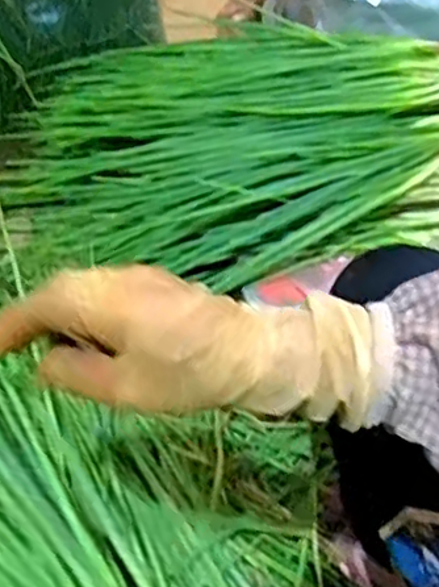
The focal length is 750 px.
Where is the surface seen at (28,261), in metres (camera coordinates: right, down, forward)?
(-0.193, -0.034, 0.765)

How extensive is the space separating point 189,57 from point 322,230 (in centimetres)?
23.2

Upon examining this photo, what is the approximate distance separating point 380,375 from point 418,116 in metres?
0.42

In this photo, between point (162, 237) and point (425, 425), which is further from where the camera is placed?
point (162, 237)

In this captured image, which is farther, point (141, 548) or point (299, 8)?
point (299, 8)

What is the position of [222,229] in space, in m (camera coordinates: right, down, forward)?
(0.003, -0.061, 0.699)

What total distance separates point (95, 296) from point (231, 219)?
34.9cm

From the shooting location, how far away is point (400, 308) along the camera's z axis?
368 millimetres

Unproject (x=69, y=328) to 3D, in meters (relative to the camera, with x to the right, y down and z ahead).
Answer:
(-0.072, 0.015, 0.365)

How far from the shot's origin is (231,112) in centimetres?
72.5

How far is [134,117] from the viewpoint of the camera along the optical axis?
742 millimetres

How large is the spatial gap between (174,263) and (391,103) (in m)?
0.26

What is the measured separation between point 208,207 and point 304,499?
299 millimetres

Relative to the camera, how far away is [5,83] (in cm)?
74.8

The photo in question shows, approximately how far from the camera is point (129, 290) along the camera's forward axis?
365mm

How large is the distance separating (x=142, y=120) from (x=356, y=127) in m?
0.21

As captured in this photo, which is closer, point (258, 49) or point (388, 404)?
point (388, 404)

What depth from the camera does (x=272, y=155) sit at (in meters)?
0.70

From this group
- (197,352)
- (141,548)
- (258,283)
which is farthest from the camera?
(258,283)

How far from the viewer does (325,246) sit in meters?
0.71

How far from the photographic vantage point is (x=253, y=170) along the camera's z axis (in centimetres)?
69.8

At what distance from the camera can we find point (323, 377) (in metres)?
0.35

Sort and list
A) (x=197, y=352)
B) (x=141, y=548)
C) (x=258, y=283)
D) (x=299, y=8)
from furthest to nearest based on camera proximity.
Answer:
(x=299, y=8) → (x=258, y=283) → (x=141, y=548) → (x=197, y=352)
